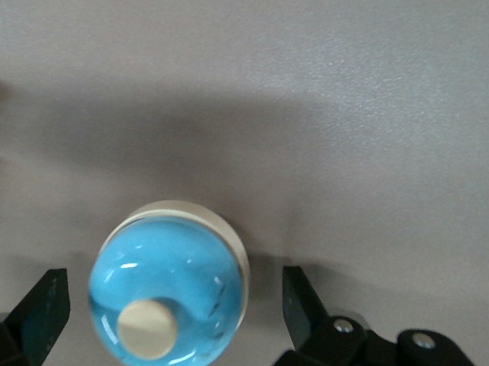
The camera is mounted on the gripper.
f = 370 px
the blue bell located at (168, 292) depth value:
121 millimetres.
